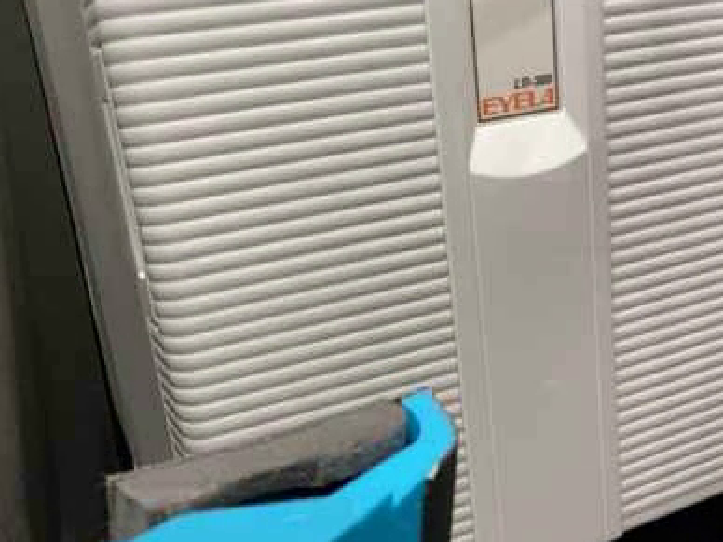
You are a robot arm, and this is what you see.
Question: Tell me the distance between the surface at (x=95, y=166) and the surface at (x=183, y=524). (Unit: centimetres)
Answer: About 29.8 cm

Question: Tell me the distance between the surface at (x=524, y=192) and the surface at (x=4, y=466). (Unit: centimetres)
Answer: About 52.1 cm

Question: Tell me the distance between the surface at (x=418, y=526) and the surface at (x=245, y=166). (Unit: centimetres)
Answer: About 21.7 cm

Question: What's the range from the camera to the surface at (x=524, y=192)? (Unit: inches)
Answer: About 14.0 in

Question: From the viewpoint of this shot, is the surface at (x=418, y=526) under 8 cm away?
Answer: No

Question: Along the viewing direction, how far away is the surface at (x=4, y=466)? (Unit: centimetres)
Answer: About 67.5 cm

